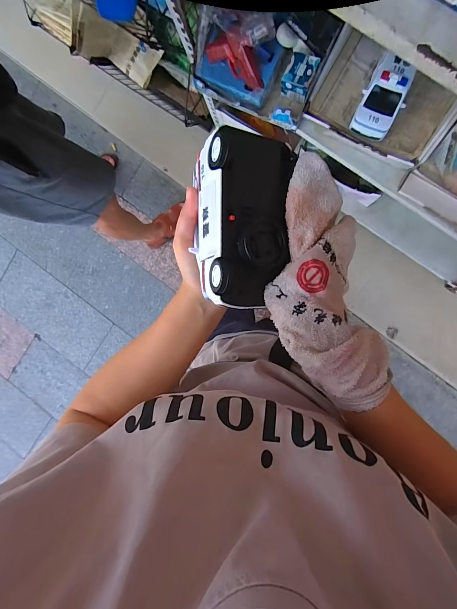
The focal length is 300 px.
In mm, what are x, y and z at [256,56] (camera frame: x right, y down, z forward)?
(58, -510, 622)

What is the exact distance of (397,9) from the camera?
0.337 metres

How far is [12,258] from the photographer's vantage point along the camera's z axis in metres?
1.508

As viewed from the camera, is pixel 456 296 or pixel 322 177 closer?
pixel 322 177

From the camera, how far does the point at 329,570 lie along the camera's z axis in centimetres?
15.9

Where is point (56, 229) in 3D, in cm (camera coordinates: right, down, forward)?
(-81.5, -35.4, 143.6)

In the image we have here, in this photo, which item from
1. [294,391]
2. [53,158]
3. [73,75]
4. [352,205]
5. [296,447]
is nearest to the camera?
[296,447]

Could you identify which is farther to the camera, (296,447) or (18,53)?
(18,53)

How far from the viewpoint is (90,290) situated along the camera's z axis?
1.459m

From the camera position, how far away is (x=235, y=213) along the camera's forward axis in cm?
24.9

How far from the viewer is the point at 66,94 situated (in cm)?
139.6

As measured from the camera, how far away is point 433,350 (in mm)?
1064

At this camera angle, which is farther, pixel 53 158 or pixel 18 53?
pixel 18 53

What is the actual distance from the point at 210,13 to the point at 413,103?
455 millimetres

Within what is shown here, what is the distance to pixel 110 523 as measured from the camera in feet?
0.559

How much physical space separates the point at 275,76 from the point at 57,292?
1.333 m

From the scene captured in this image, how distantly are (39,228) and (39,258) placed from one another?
0.143m

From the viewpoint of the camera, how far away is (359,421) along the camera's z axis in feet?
0.941

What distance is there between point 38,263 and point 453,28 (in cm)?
165.0

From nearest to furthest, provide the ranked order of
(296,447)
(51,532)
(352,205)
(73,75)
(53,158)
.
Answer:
1. (51,532)
2. (296,447)
3. (53,158)
4. (352,205)
5. (73,75)

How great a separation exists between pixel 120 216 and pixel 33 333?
96.9 centimetres

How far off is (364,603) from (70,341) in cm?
160.3

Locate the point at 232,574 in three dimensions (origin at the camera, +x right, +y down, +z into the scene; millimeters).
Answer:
(2, 129, 144)
